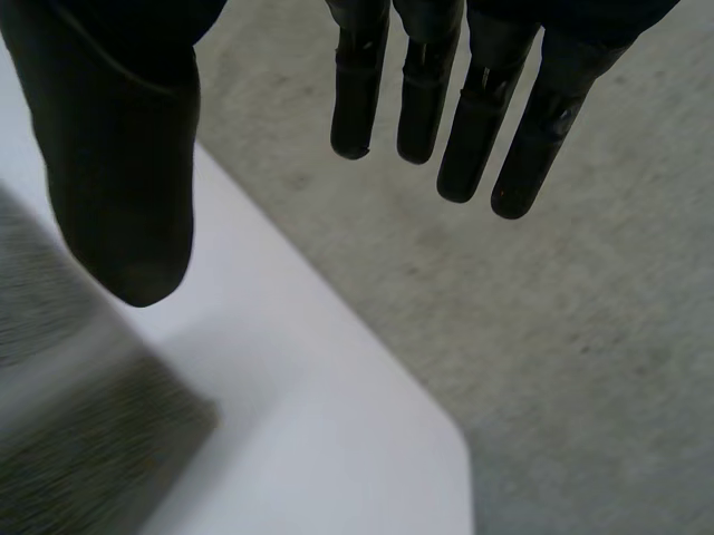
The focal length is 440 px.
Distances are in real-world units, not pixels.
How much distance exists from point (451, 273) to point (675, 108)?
0.32m

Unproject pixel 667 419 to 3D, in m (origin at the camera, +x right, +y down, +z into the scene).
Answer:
(0.420, 0.208, 0.581)

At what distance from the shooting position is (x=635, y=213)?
0.54 meters

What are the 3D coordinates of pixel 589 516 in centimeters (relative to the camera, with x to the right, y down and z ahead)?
(34.5, 36.9, 63.5)

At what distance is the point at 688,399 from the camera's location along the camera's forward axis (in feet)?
1.87

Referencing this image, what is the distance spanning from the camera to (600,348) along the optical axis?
580 millimetres

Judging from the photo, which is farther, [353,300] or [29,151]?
[353,300]

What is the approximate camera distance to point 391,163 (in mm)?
588

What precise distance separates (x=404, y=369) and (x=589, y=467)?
296mm

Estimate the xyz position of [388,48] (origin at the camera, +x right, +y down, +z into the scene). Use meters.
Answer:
(0.045, -0.274, 0.556)

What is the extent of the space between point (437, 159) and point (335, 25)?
0.718 ft

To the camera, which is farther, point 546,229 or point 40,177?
point 546,229

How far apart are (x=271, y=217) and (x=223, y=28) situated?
0.874 ft

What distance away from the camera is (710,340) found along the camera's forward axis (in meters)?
0.55

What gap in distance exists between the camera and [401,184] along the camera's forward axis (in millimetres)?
591

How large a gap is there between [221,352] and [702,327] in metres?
0.58

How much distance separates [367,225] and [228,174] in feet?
0.71

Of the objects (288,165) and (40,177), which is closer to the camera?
(40,177)

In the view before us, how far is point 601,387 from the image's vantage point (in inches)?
23.27

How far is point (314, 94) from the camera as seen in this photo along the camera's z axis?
59.1 cm

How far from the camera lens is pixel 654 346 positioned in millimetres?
565
